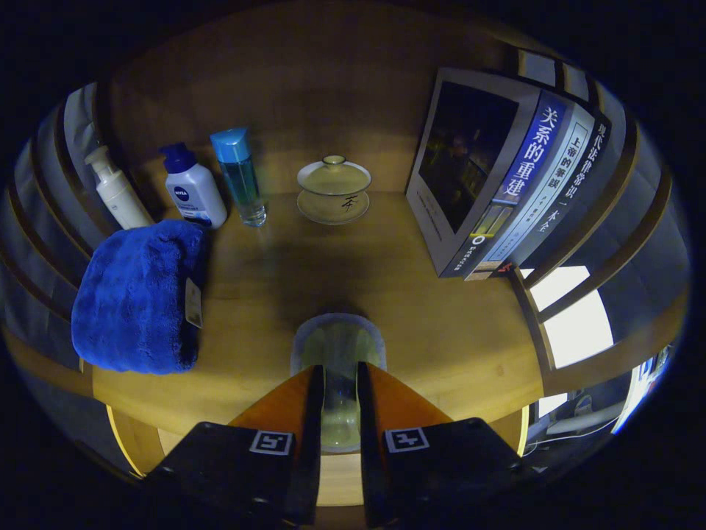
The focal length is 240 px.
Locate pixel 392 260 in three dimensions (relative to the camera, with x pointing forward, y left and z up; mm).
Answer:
(269, -44, 5)

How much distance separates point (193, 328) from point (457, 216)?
278mm

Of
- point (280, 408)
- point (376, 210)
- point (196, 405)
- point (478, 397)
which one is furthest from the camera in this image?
point (376, 210)

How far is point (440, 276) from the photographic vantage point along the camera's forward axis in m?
0.256

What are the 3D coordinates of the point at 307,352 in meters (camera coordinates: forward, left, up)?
(0.158, 0.032, -0.071)

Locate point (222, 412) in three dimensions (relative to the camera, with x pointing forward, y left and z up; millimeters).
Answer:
(149, 113, -148)

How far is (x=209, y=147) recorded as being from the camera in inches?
9.29

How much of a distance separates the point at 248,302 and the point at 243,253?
7.4cm

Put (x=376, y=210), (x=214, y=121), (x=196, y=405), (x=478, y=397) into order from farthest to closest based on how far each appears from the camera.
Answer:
1. (x=376, y=210)
2. (x=214, y=121)
3. (x=478, y=397)
4. (x=196, y=405)

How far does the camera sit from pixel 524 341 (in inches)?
8.29

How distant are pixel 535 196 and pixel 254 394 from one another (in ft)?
0.984

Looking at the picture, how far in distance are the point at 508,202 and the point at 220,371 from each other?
0.296 m

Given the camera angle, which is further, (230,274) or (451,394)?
(230,274)

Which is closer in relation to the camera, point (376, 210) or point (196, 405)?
point (196, 405)

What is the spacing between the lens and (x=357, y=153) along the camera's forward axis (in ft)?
0.936

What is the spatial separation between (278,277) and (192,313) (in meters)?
0.099

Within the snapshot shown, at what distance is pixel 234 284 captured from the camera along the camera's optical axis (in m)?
0.233

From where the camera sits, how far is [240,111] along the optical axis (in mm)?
203

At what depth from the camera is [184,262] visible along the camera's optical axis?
0.186 meters

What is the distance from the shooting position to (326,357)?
14.2 centimetres

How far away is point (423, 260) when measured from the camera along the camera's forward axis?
27.4 cm

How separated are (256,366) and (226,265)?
136 millimetres

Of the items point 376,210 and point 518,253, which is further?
point 376,210
